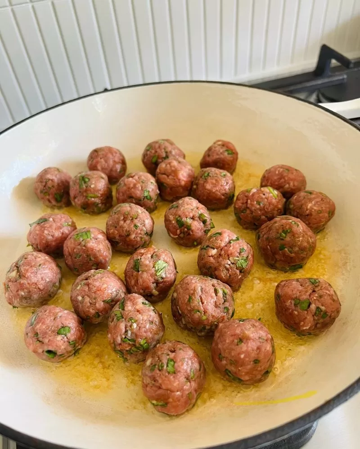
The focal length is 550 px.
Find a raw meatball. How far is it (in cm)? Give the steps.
Position in the image: (173, 377)
Endpoints: (172, 414), (173, 341)
Span in pixels = sqrt((173 - 172)^2 + (414 - 341)^2) = 73 px
Real span ≈ 4.2 cm
Distance = focal length * real span / span in pixels = 550 * 4.2 / 73 = 31.6 cm
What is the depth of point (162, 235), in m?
0.419
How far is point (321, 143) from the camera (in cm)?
42.5
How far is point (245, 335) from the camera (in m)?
0.317
